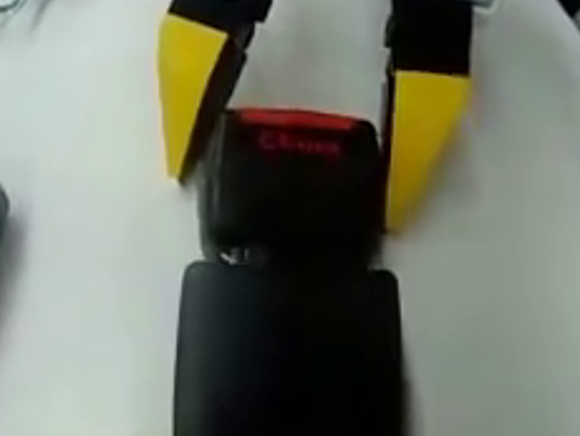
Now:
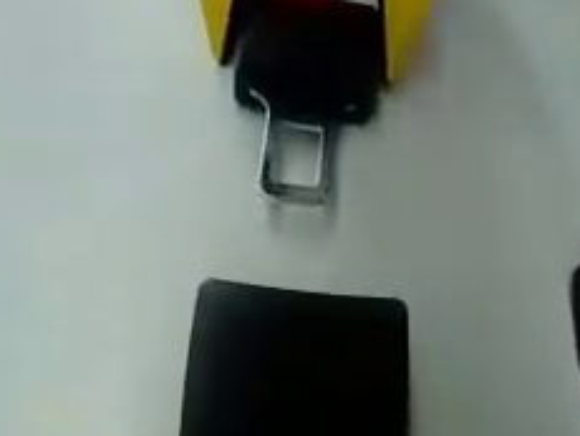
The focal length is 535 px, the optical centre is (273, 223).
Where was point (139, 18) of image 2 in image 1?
out of view
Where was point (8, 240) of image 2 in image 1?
out of view
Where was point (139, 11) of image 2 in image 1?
out of view
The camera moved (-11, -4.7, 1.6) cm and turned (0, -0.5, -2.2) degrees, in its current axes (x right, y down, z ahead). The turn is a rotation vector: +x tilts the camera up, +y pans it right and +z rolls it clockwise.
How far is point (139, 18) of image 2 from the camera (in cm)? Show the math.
Match in image 1: out of view, so can't triangulate
Estimated depth ~ 21.7 cm
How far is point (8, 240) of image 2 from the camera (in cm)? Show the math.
Match in image 1: out of view, so can't triangulate
Estimated depth ~ 15.9 cm
